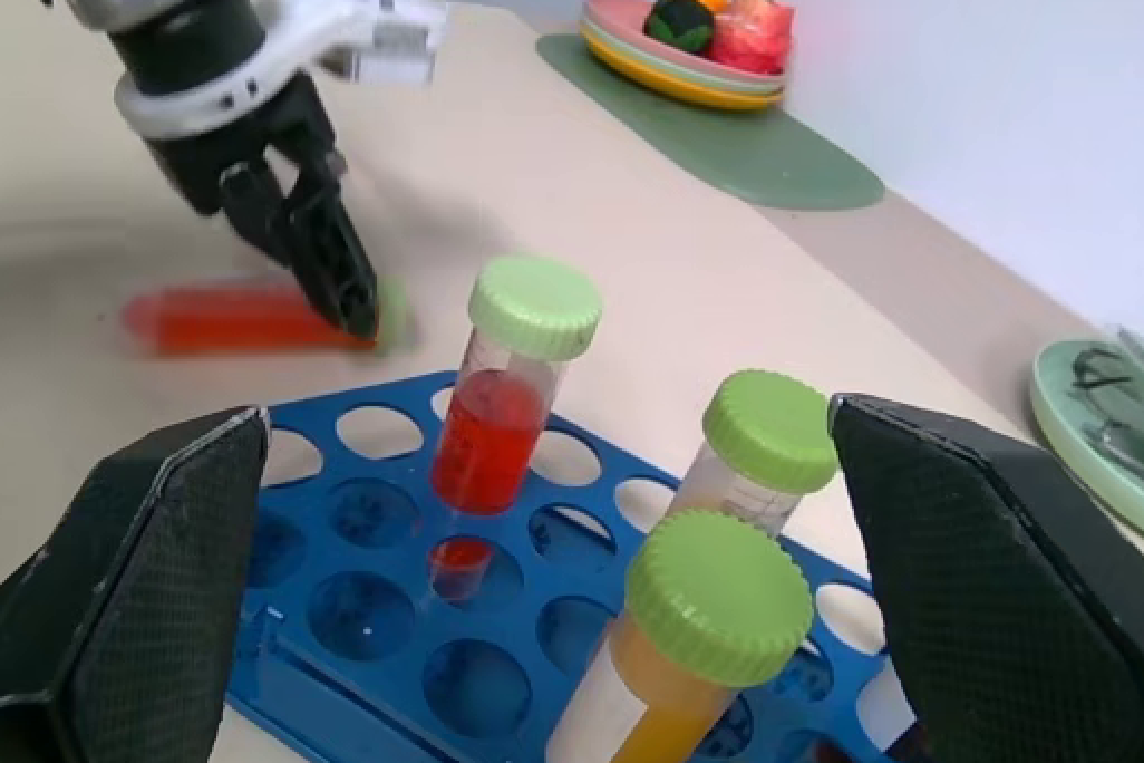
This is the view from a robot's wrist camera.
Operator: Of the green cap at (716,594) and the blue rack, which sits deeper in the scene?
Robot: The blue rack.
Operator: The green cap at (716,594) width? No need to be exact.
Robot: Around 33 mm.
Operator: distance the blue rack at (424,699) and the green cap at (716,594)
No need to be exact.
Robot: Around 84 mm.
